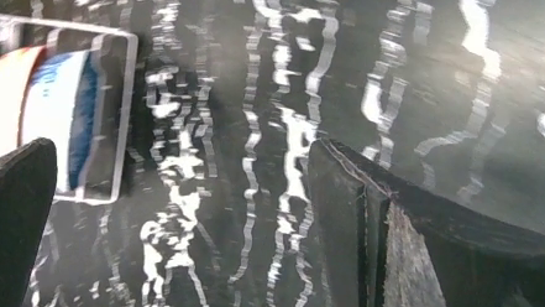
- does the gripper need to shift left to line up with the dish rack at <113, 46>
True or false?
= True
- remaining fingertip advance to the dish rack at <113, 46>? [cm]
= 25
